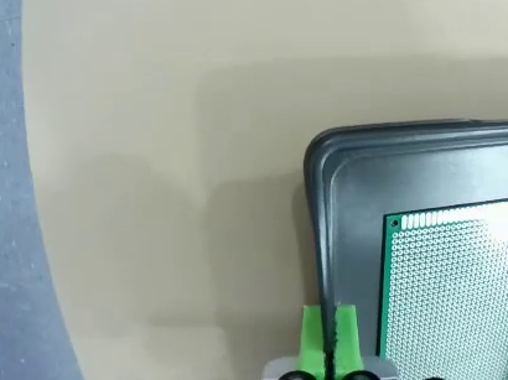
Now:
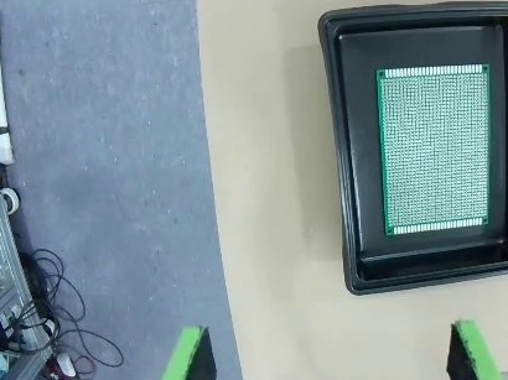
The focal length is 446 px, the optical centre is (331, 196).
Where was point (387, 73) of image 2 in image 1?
[403, 218]
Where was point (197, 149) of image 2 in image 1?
hidden
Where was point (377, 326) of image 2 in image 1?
out of view
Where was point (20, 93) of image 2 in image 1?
out of view
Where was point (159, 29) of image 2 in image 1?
[16, 50]
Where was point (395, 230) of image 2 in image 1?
out of view
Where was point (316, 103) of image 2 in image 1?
[270, 282]
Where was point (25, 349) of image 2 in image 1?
out of view
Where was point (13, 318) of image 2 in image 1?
out of view
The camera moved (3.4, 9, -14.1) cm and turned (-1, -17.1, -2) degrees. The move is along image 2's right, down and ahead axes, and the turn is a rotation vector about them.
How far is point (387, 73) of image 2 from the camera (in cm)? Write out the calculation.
Match in image 1: (403, 218)
Lens distortion: small
With the camera's turn undone = (403, 218) rotated by (1, 17.1, 2) degrees = (550, 217)
Disparity in x = 550 - 387 = 163 px
Pixels from centre = 550 - 331 = 219 px
Depth = (focal length * move right - pixels from centre * move ahead) / disparity = (446 * 3.4 - 219 * (-14.1)) / 163 = (1516.4 - (-3087.9)) / 163 = 4604.3 / 163 = 28.2 cm
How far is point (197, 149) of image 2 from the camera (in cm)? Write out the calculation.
Match in image 1: hidden, so can't triangulate
Depth ~ 119.2 cm
